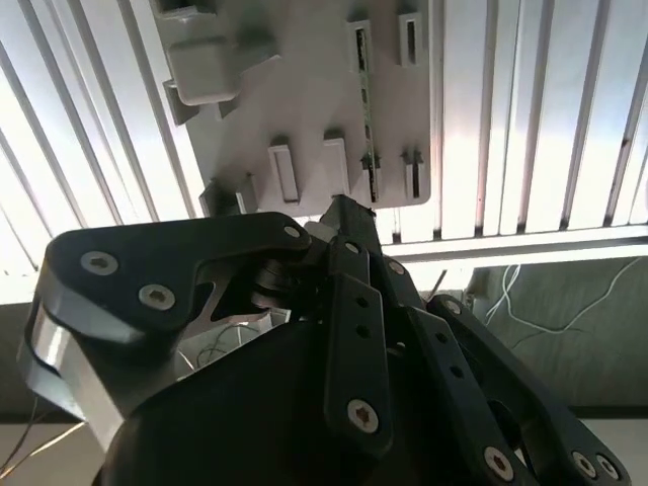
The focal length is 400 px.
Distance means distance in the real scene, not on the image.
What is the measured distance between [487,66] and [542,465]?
307 mm

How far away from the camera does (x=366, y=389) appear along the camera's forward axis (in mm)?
71

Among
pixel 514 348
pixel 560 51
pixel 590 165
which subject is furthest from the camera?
pixel 514 348

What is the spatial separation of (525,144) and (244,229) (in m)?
0.319

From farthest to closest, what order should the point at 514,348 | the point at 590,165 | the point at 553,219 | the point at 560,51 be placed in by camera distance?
1. the point at 514,348
2. the point at 553,219
3. the point at 590,165
4. the point at 560,51

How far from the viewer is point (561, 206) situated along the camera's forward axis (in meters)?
0.370

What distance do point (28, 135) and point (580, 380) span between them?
1991 millimetres

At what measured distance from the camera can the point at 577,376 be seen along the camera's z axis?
64.92 inches

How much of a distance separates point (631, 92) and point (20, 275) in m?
0.626

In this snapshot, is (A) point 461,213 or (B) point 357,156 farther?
(A) point 461,213

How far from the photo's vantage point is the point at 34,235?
1.382 feet

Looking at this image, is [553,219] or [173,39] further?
[553,219]

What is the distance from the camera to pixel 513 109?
33.1cm

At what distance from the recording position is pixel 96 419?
6.8 cm

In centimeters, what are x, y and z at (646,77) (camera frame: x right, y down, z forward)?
(25.6, -12.9, 31.4)

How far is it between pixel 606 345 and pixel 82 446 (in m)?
2.237

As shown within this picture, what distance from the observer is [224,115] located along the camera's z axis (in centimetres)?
31.0

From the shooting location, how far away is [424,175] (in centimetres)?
34.3

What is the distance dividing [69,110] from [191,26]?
140 mm

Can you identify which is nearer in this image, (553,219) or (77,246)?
(77,246)

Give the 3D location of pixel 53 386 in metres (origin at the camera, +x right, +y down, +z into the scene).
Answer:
(-0.055, 0.030, 0.081)

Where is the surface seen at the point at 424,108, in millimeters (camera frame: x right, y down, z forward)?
(84, -108, 329)

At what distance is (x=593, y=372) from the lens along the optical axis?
1629mm
